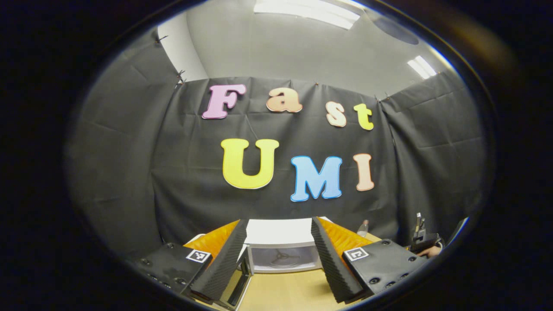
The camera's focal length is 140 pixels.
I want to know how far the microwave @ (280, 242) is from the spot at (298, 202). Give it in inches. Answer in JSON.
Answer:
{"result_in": 16}
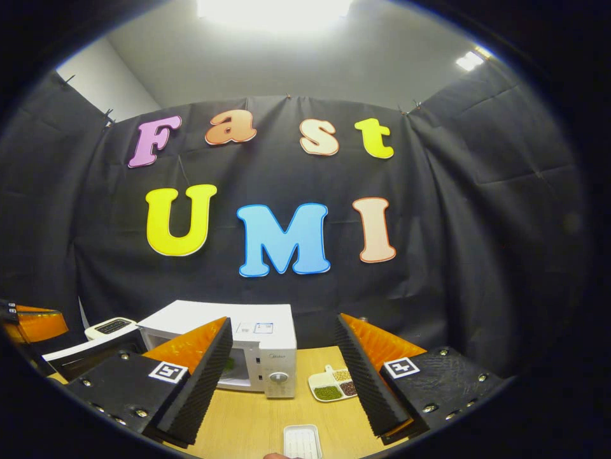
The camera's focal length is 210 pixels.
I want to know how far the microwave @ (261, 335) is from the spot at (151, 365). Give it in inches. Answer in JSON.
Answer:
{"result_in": 16}
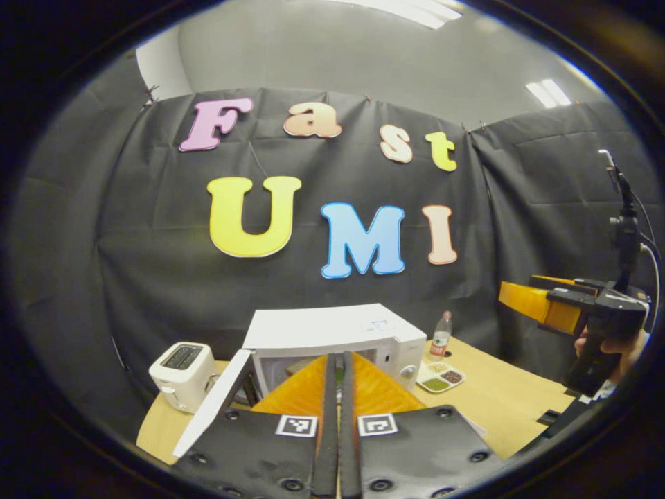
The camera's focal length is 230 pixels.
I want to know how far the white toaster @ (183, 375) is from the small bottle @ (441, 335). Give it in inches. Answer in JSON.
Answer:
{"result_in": 32}
